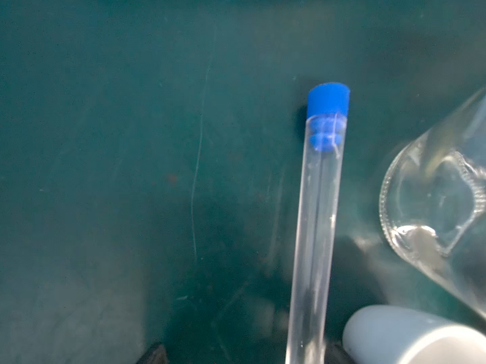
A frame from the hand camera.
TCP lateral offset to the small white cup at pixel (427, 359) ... Right 7.2 centimeters
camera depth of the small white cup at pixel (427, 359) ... 8.8 centimeters
